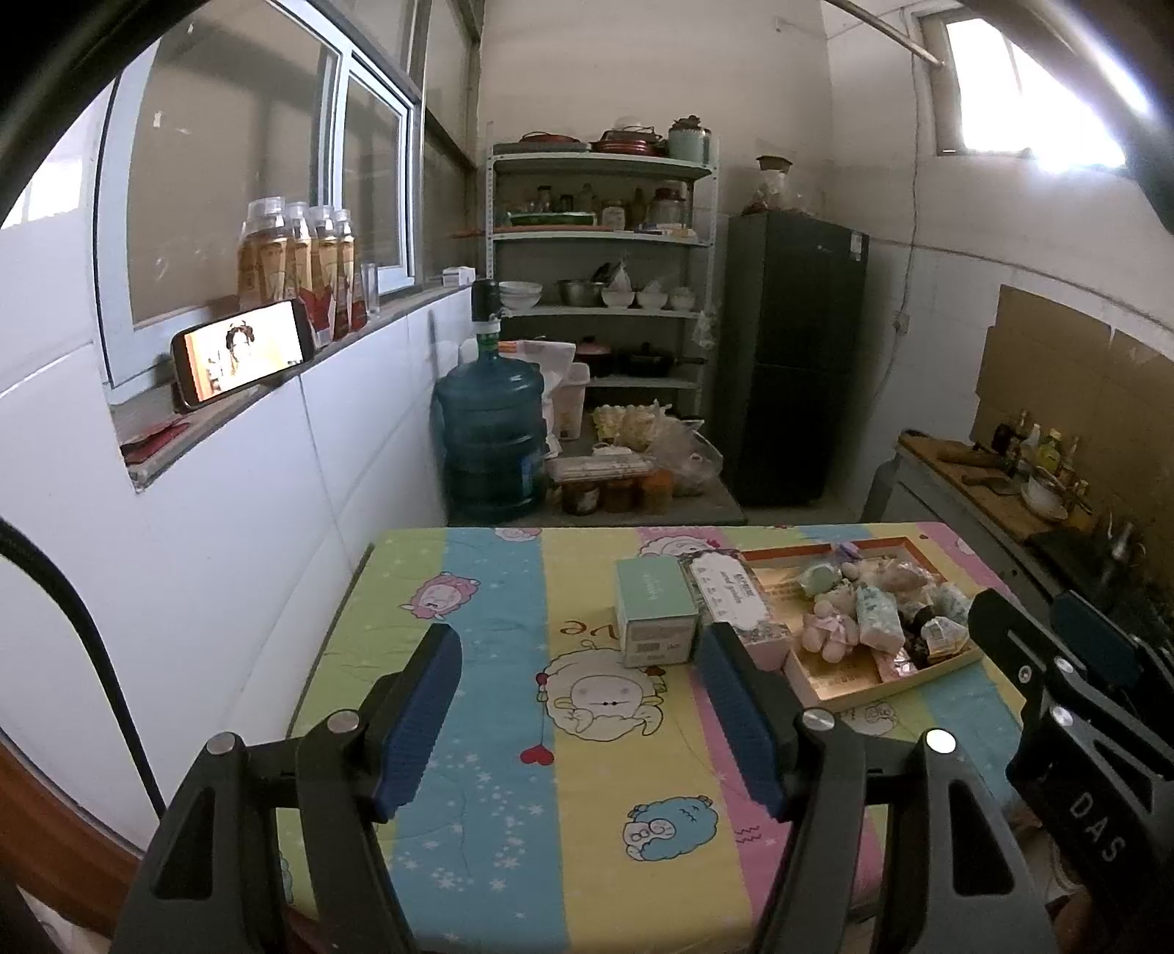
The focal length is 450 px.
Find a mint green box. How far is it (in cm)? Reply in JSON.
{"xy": [654, 606], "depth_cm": 39.1}
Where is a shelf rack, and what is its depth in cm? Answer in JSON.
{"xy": [602, 311], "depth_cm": 183.7}
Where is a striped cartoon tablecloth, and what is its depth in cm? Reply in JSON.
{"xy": [514, 808], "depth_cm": 28.9}
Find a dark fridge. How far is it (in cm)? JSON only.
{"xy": [797, 360], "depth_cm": 179.9}
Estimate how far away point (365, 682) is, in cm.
38.2
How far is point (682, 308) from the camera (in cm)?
186.5
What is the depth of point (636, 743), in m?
0.34
